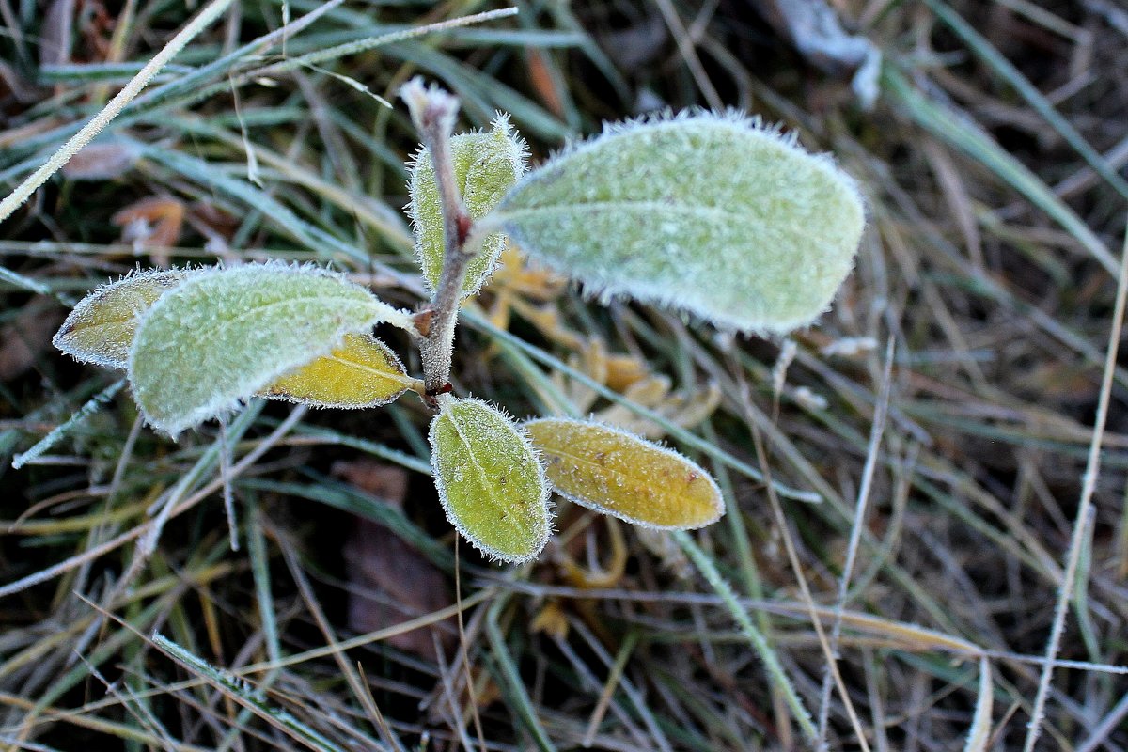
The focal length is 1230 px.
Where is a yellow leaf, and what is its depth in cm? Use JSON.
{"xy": [625, 475], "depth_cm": 13.7}
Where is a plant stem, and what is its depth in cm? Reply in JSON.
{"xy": [453, 231], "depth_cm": 11.4}
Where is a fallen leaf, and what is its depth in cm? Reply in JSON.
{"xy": [390, 567], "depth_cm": 17.8}
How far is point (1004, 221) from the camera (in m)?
0.242
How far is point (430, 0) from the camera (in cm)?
20.9
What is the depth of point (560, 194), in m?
0.108
